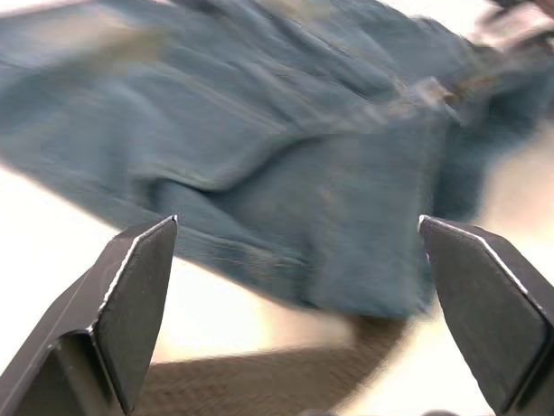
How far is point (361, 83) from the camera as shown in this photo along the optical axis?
0.957 ft

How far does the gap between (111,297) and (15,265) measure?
0.139 m

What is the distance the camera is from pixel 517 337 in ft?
0.210

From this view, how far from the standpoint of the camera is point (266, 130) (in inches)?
9.47

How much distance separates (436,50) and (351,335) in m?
0.281

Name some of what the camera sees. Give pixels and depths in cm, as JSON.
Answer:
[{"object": "strap", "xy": [281, 386], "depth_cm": 13.9}]

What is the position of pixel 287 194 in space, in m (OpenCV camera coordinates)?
(0.006, -0.008, 0.204)

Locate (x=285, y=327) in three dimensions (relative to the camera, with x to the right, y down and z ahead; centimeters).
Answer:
(0.3, 5.2, 15.6)

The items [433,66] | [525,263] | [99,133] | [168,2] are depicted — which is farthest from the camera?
[168,2]

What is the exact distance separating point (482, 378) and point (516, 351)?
0.045 feet

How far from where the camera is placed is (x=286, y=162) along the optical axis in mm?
219

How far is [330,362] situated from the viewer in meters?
0.147

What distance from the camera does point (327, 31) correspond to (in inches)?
13.97

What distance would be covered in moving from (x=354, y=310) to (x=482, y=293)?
0.094 metres

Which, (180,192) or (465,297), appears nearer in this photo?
(465,297)

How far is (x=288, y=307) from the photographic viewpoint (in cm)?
16.3

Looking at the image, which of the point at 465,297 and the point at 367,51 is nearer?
the point at 465,297

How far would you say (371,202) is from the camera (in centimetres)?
18.3
